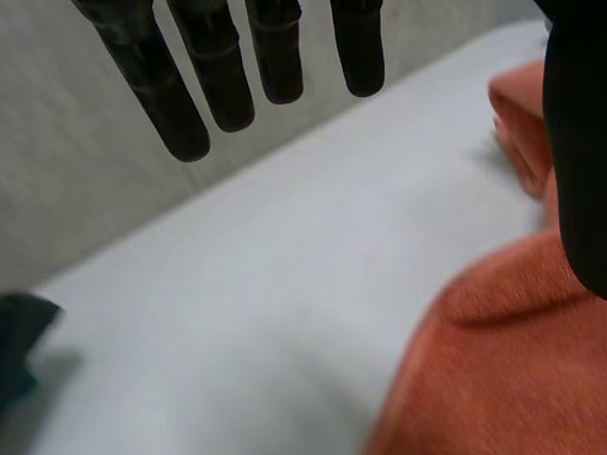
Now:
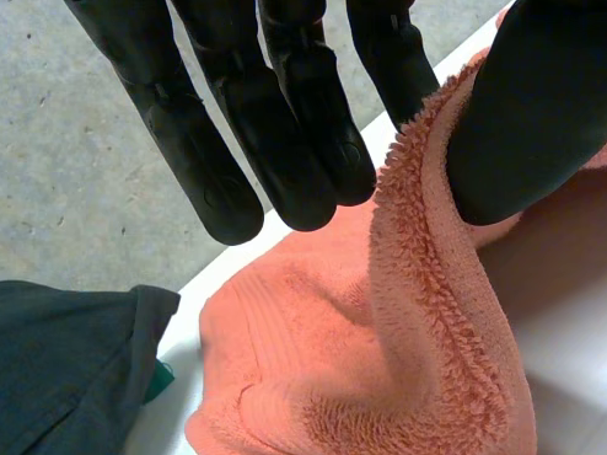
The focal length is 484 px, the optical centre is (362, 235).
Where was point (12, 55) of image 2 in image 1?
out of view
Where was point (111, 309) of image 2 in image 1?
out of view
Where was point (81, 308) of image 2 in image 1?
out of view
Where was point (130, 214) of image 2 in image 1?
[17, 192]
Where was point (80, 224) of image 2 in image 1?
out of view
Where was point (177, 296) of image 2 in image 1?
[61, 307]
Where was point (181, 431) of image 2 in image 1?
[42, 445]
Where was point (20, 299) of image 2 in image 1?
out of view
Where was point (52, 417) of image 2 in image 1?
out of view
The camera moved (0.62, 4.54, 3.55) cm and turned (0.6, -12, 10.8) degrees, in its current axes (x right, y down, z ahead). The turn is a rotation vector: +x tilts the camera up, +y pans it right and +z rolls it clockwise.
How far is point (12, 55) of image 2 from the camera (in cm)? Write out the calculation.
In image 1: out of view, so can't triangulate
Estimated depth ≈ 50.7 cm
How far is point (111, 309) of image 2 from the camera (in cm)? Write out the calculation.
In image 1: out of view, so can't triangulate
Estimated depth ≈ 32.0 cm
